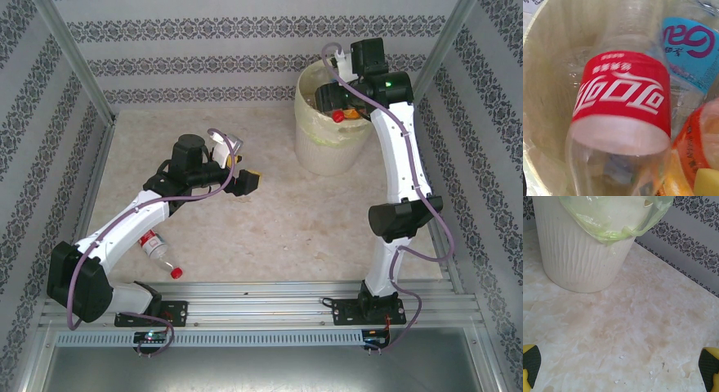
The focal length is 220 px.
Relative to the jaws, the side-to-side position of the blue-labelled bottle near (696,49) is 7 cm to the right.
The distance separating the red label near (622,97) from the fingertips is 4 cm.
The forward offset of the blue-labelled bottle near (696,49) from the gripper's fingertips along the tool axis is 10 cm.
